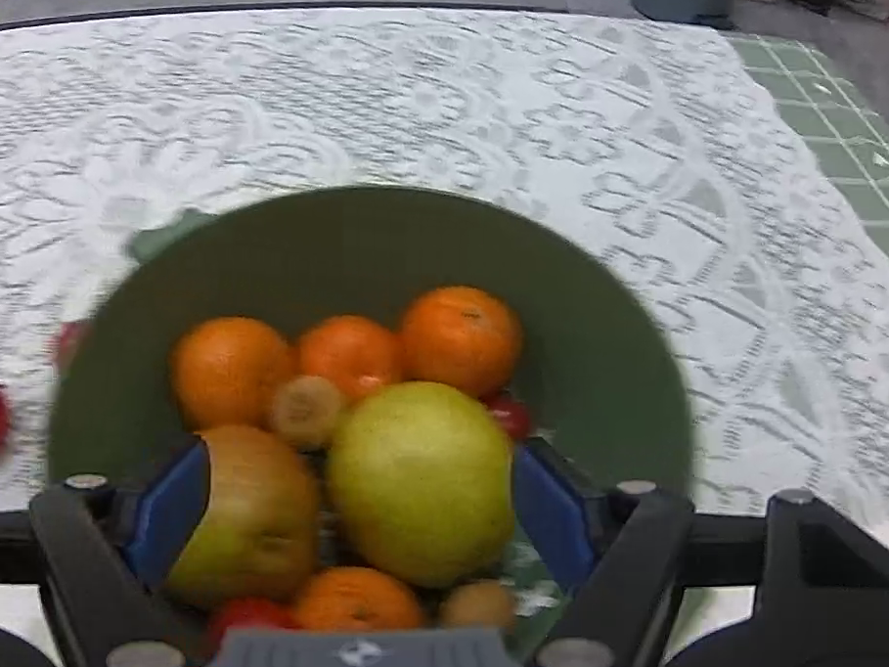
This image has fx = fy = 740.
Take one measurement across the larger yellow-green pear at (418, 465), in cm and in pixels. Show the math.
Actual size ≈ 6.9 cm
Edge pixels: (417, 381), (420, 588)
Apparent size = √((420 − 417)² + (588 − 381)²) = 207 px
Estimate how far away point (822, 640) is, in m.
0.051
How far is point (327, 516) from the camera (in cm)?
24.2
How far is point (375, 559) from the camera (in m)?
0.225
